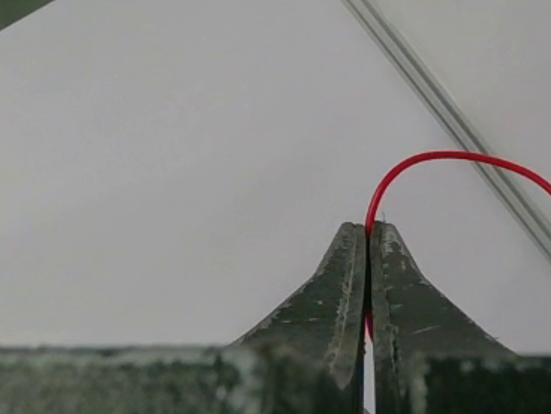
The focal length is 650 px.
Need depth of pixel (319, 66) from the camera.
(a) 330 centimetres
(b) 220 centimetres
(c) 147 centimetres
(d) 98 centimetres
Answer: (d)
Report the depth value at pixel (416, 200).
(a) 144 centimetres
(b) 209 centimetres
(c) 68 centimetres
(d) 99 centimetres
Answer: (d)
Is pixel (449, 192) at less than 51 centimetres from the camera?
(a) Yes
(b) No
Answer: (b)
i need the depth for pixel (387, 132)
(a) 99 centimetres
(b) 56 centimetres
(c) 31 centimetres
(d) 176 centimetres
Answer: (a)
What's the distance from my viewpoint to pixel (470, 312)?
(a) 98 centimetres
(b) 204 centimetres
Answer: (a)
What's the range from the camera to pixel (467, 128)?
(a) 101 centimetres
(b) 49 centimetres
Answer: (a)
How far is pixel (319, 66) located from pixel (416, 200)?
(a) 13 centimetres
(b) 51 centimetres
(c) 26 centimetres
Answer: (c)
Checking: how far is pixel (319, 293) from my camera right now?
(a) 5 centimetres
(b) 10 centimetres
Answer: (b)
